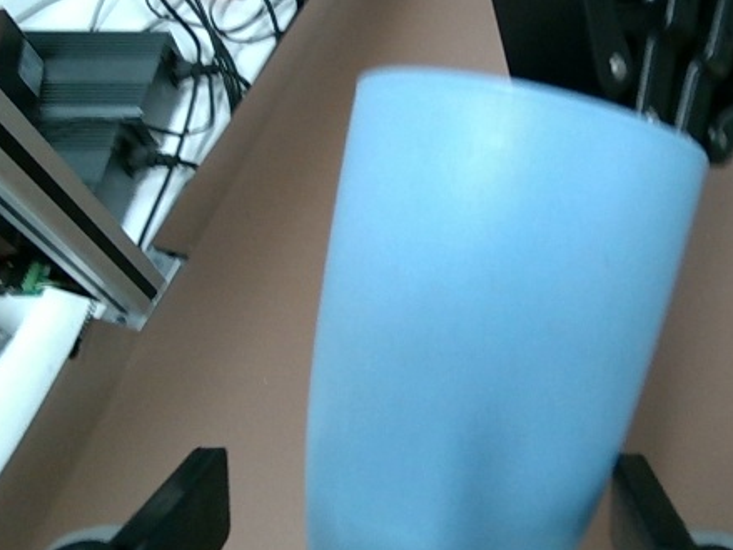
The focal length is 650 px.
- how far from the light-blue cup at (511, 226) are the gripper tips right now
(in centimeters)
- 8.5 centimeters
